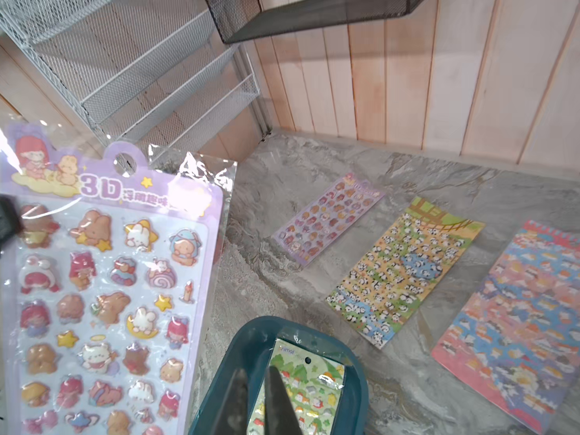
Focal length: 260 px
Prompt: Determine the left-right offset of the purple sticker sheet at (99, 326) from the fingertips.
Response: I'd say 82 mm to the left.

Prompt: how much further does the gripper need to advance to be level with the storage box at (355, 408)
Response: It's 121 mm.

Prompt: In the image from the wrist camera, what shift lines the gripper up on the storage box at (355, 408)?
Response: Move the gripper 108 mm to the right and 209 mm down.

